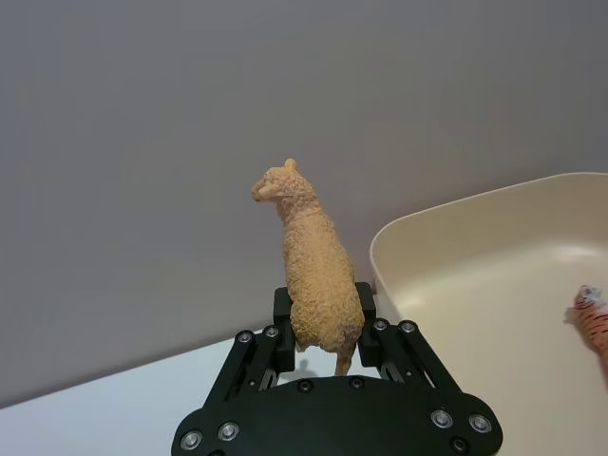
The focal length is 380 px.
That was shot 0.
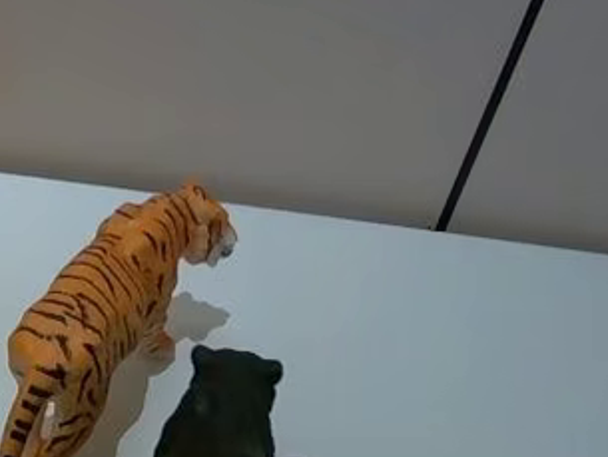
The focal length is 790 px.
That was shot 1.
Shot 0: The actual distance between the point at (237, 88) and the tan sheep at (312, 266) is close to 14.1 cm.
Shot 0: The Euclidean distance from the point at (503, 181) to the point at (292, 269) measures 26.6 cm.
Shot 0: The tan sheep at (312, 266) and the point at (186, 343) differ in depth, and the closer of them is the tan sheep at (312, 266).
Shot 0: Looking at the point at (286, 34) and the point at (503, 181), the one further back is the point at (503, 181).
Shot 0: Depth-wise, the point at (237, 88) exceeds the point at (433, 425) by 13.9 cm.
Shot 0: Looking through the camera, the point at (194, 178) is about 26.1 cm away.
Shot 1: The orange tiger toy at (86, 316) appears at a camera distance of 16.9 cm.
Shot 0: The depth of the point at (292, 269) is 16.2 cm.
